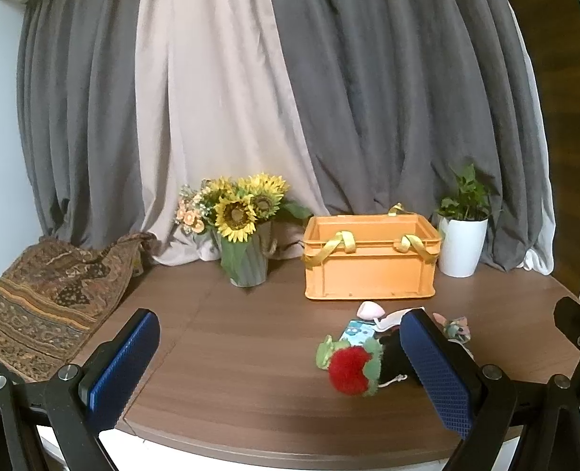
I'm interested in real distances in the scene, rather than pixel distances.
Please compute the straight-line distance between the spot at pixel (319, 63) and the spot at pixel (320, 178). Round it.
33 centimetres
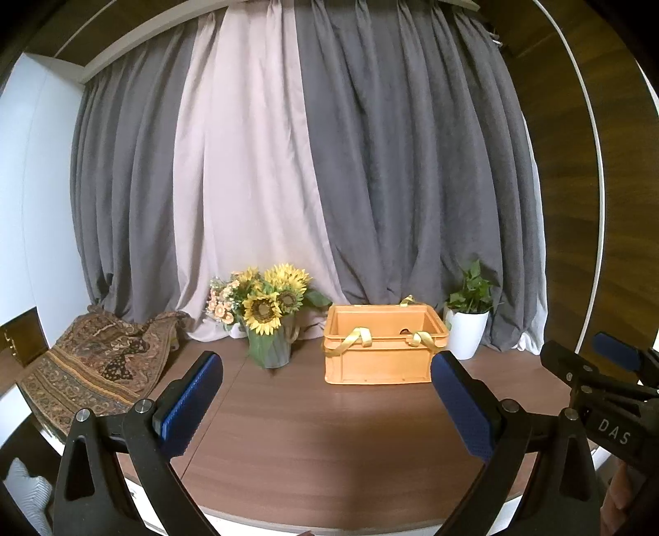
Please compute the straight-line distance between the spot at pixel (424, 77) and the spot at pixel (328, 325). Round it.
75 centimetres
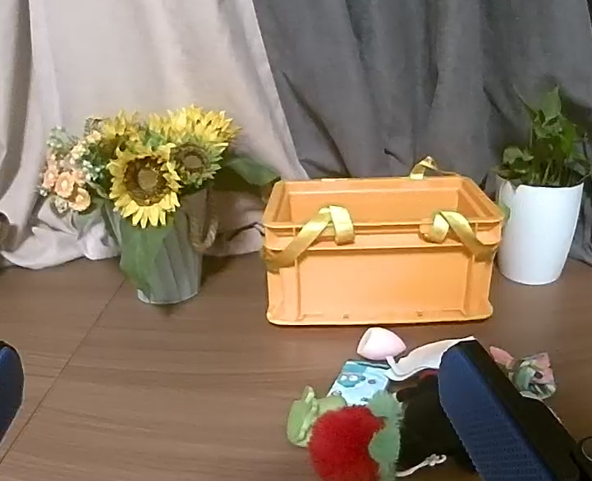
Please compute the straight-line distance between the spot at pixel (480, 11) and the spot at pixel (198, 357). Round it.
69 centimetres
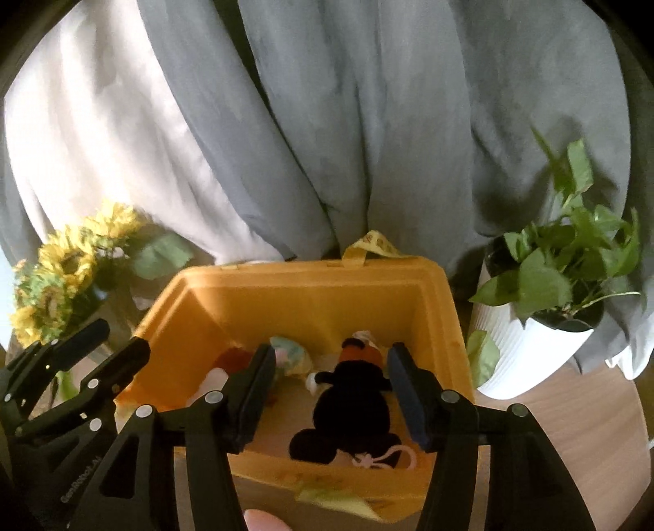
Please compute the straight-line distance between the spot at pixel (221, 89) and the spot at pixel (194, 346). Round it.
28 centimetres
